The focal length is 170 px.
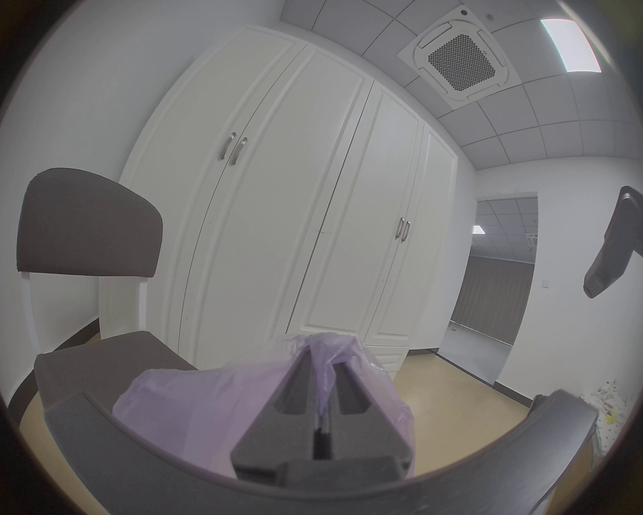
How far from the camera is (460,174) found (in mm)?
1789

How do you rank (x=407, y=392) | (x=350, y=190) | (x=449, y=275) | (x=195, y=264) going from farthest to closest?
1. (x=449, y=275)
2. (x=407, y=392)
3. (x=350, y=190)
4. (x=195, y=264)

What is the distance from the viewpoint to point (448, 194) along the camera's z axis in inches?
35.67

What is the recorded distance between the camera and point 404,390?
110.8 cm

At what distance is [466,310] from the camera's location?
15.977 ft

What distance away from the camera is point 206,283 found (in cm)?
52.5

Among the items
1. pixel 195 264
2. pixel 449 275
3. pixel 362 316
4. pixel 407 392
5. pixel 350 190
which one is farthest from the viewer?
pixel 449 275

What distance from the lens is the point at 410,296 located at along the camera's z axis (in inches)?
34.40

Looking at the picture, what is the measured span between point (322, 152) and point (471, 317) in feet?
23.45

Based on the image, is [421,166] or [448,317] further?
[448,317]

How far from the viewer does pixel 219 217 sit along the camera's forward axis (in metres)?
0.52

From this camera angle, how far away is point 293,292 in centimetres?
64.1

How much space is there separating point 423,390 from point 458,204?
84.52 inches

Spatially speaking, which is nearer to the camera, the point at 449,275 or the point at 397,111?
the point at 397,111

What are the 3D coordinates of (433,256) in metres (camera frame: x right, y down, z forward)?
(0.661, -0.005, 0.907)

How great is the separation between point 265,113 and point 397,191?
0.67 metres

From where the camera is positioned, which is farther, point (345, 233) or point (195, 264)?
point (345, 233)

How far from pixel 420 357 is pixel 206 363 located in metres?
2.31

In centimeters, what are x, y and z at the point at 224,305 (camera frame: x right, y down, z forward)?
(-34.5, 17.1, 55.6)

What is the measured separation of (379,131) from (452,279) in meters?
2.08

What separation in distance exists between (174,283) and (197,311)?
5.00 inches

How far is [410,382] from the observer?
1.25 m

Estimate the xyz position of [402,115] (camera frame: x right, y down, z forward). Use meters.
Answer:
(0.440, -0.771, 0.720)
